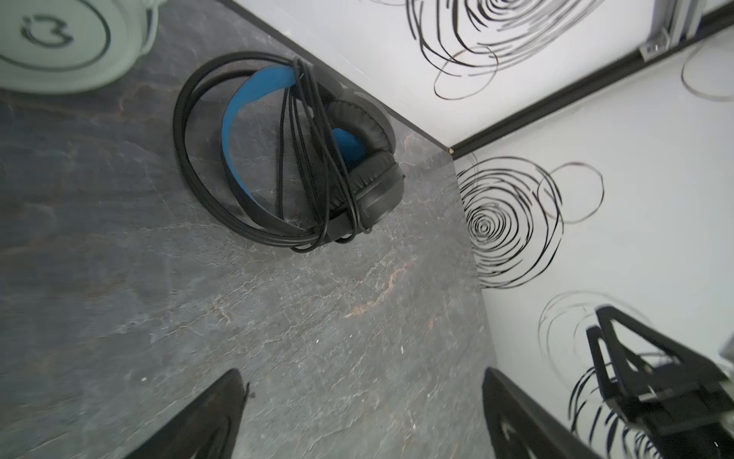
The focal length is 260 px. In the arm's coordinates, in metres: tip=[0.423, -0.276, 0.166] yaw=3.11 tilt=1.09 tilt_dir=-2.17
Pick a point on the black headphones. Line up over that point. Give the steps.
Black headphones: pixel (353, 134)
Where the gripper would land: (212, 364)
Gap right in the image: about 0.073 m
Gap up in the image: about 0.204 m
Image right, in the arm's axes = (cos(yaw), sin(yaw)) = (cos(3.11), sin(3.11)) = (-1.000, 0.032)
Image up, in the arm's axes = (-sin(yaw), cos(yaw)) = (-0.032, -1.000)
Move = gap right * image right + gap up * image up = 0.073 * (-1.000, 0.032) + 0.204 * (-0.032, -1.000) = (-0.080, -0.202) m
Target = tip + move = (0.423, -0.276) + (-0.080, -0.202) = (0.343, -0.478) m
Distance to move = sqrt((-0.080)^2 + (-0.202)^2) = 0.217 m
Lined up already (within 0.02 m)? 0.217 >= 0.02, so no
